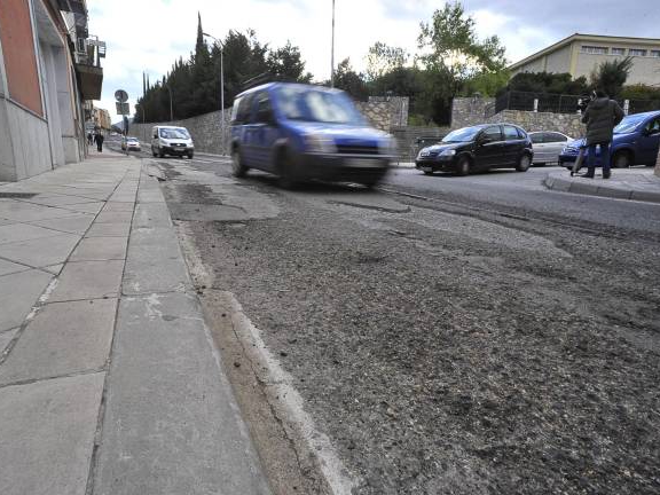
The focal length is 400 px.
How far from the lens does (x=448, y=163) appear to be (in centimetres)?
1239

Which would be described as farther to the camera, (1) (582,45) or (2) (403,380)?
(1) (582,45)

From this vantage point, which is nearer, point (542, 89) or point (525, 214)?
point (525, 214)

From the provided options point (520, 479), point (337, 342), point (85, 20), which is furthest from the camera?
point (85, 20)

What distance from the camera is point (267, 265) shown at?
2967 millimetres

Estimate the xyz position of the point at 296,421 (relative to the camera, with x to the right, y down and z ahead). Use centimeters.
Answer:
(-11, 56, 129)

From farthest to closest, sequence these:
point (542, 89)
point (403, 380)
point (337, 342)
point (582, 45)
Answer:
point (582, 45), point (542, 89), point (337, 342), point (403, 380)

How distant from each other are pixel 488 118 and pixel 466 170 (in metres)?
20.6

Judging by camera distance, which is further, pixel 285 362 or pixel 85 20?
pixel 85 20

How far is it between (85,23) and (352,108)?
2722 cm

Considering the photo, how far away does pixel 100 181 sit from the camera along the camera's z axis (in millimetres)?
8236

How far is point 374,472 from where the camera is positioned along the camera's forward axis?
3.61 feet

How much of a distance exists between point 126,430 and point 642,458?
57.8 inches

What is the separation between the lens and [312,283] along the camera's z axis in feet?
8.47

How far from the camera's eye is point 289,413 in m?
1.33

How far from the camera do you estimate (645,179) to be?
32.1ft

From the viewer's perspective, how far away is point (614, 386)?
5.03 ft

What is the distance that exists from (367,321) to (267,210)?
3.53 m

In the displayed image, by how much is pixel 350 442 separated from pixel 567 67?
60660mm

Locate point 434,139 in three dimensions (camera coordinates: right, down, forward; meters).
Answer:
(5.34, -5.54, 20.71)

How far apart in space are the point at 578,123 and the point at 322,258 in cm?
3284

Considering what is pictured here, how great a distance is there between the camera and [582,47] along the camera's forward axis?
48791 mm

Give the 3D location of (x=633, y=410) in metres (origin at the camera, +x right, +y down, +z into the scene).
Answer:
(1.04, 0.56, 1.40)
